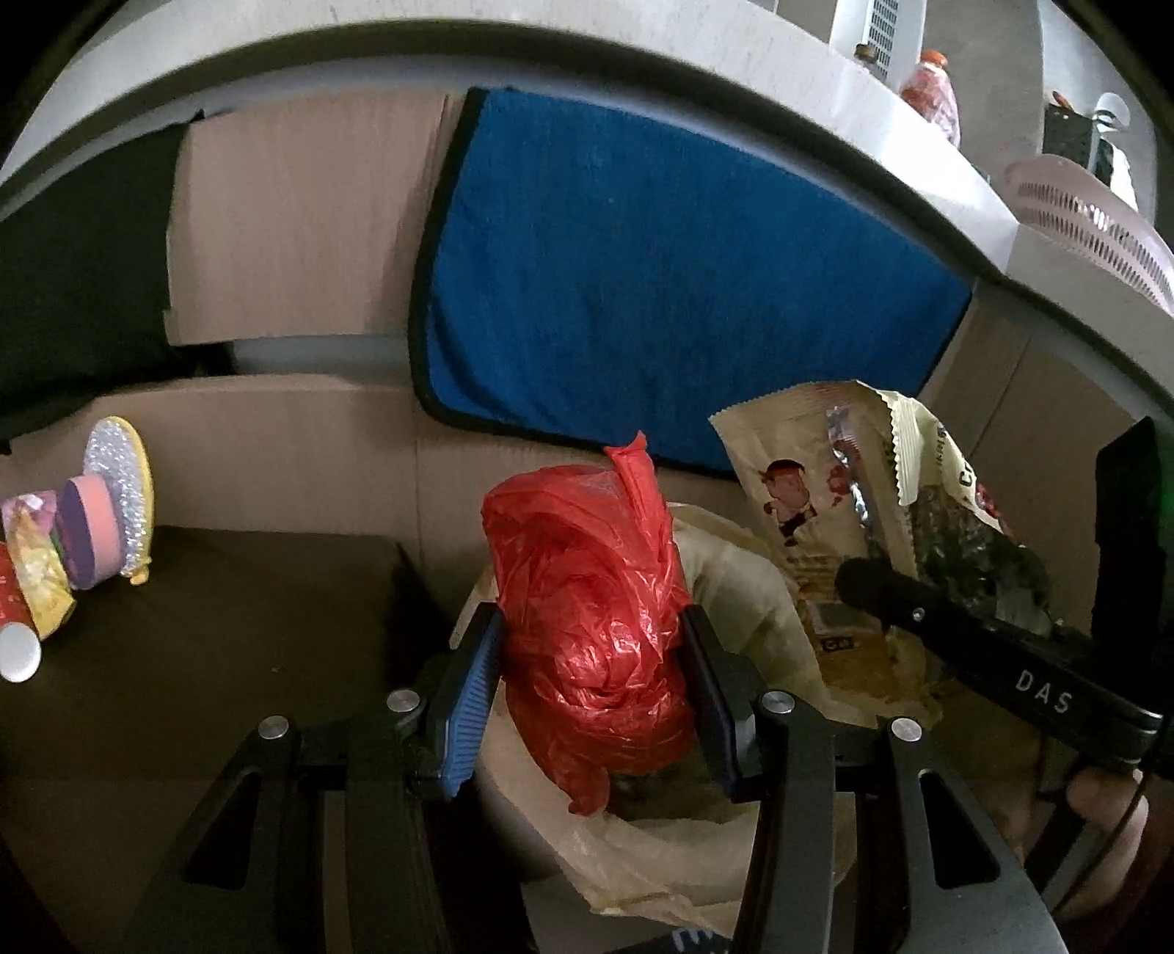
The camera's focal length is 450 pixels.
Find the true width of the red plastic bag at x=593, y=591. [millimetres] 42 mm
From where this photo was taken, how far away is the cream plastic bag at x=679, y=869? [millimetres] 137 mm
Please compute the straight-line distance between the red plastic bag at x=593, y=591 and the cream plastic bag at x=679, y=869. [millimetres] 144 mm
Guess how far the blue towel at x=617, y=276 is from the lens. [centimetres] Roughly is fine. 20 cm
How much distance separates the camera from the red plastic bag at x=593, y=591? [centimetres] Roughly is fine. 10 cm
